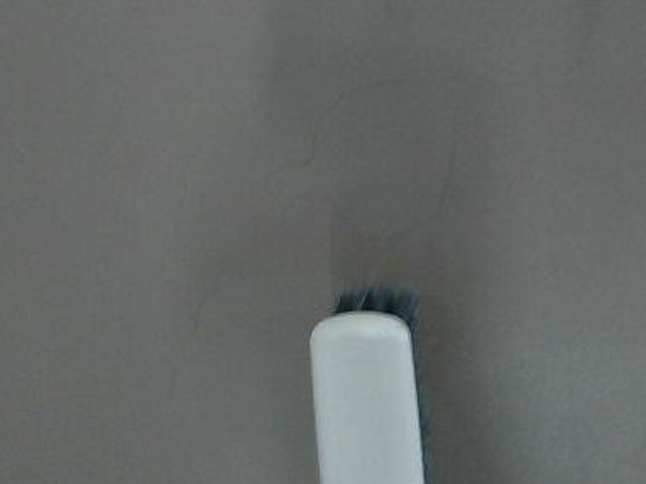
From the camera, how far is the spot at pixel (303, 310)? 13.7 in
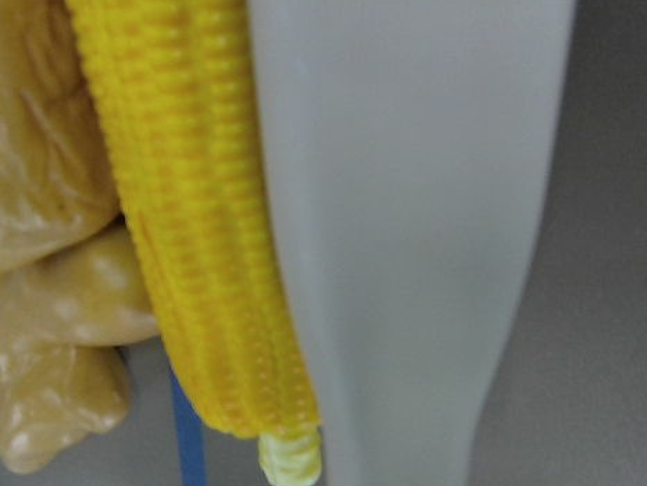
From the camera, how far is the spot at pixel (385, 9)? 3.6 in
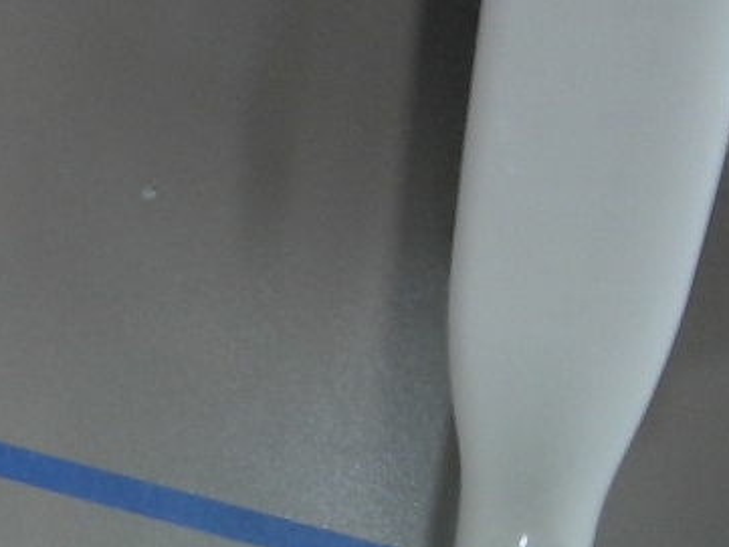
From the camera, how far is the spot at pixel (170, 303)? 8.4 in
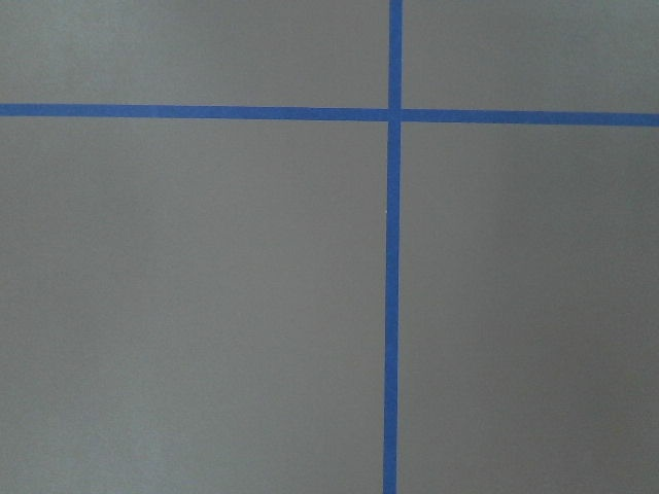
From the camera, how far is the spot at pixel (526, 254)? 14.0 in
